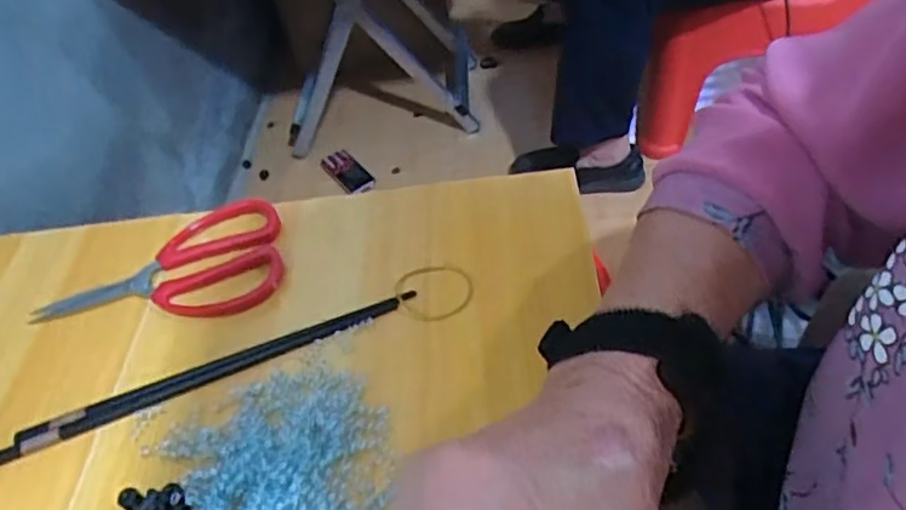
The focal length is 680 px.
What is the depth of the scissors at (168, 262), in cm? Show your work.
Edges: (32, 321), (277, 211)
Real size across the line of sight ≈ 18.5 cm
Size in the image = √((277 - 32)² + (321 - 211)²) = 269 px
Distance = focal length × real size / size in the image = 680 × 18.5 / 269 = 46.8 cm
